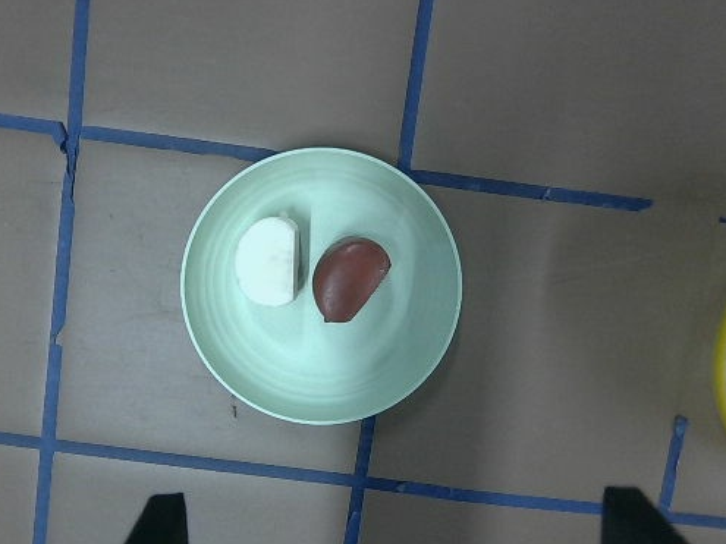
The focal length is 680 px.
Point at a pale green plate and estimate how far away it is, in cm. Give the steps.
Location: (301, 367)
Edges: (181, 285), (461, 285)
Size in the image = 461 - 181 = 280 px
True size ~ 20.0 cm
Depth = focal length * true size / size in the image = 680 * 20.0 / 280 = 48.6 cm
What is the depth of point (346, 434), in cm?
52.7
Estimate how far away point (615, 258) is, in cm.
51.0
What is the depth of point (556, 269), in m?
0.51
